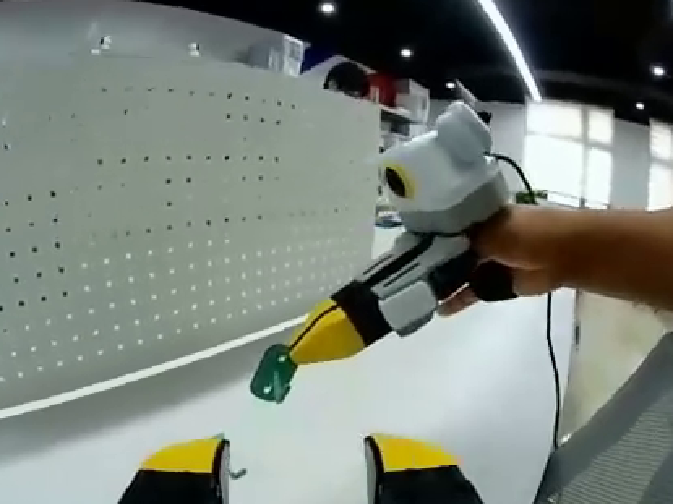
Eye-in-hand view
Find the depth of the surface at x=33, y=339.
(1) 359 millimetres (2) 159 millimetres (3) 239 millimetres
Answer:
3
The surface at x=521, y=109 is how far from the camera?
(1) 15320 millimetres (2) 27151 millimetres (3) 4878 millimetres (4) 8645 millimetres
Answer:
3
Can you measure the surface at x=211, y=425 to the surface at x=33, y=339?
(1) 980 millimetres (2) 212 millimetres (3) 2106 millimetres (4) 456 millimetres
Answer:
2
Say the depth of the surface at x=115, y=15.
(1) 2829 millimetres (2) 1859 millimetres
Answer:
2
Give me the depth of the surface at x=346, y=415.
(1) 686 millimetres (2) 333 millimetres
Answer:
2
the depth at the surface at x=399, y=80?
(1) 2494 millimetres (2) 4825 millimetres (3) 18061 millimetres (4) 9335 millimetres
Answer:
2
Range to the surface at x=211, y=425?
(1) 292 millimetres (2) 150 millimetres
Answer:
1
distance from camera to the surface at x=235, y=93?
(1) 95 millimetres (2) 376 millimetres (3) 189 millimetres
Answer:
2
